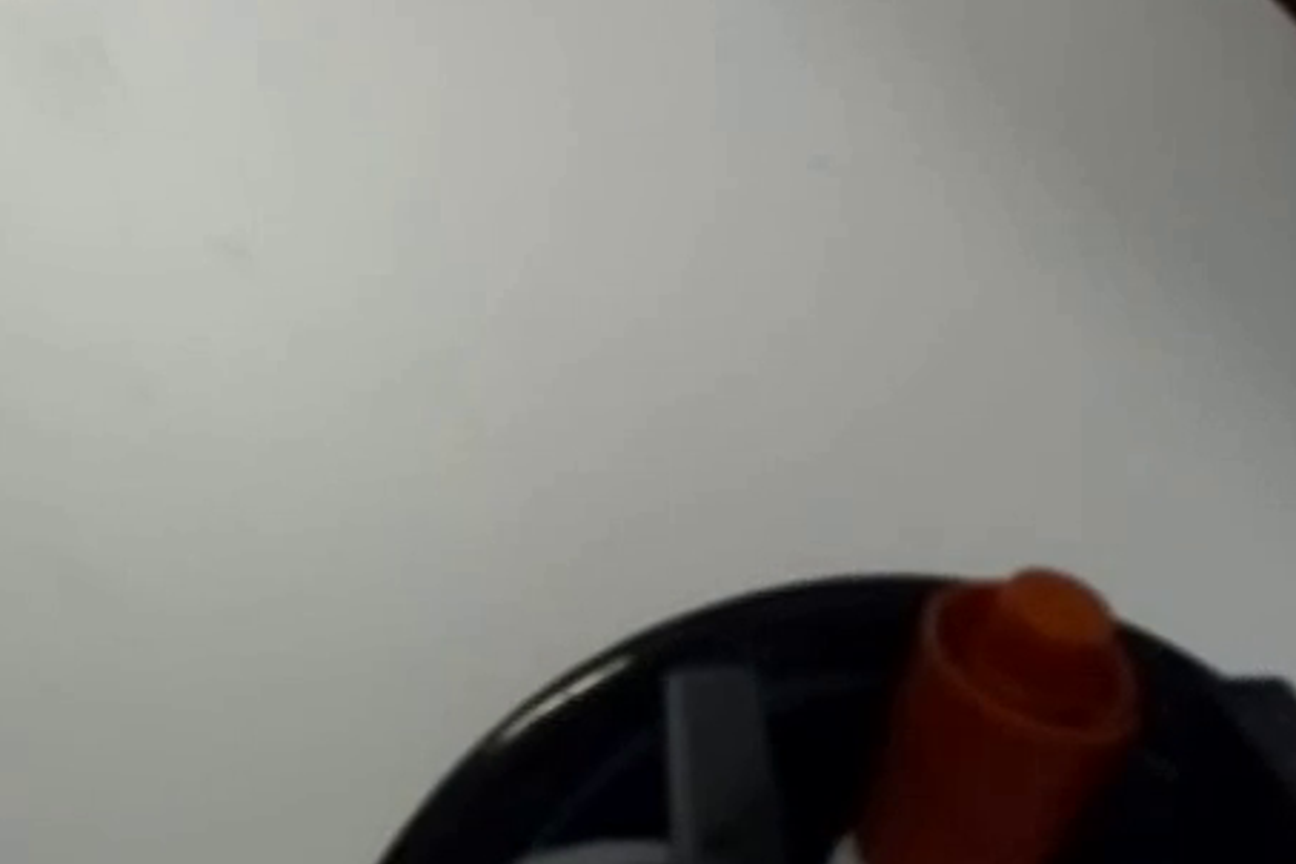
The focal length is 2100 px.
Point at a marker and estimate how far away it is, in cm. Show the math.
Pixel: (994, 756)
Opposite edges: (873, 772), (1066, 845)
Apparent size = sqrt((1066 - 873)**2 + (845 - 772)**2) = 206 px
Actual size ~ 1.6 cm
Distance from the camera = focal length * actual size / apparent size = 2100 * 1.6 / 206 = 16.3 cm
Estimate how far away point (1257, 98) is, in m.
0.30
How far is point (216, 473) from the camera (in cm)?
26.1
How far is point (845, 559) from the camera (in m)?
0.28
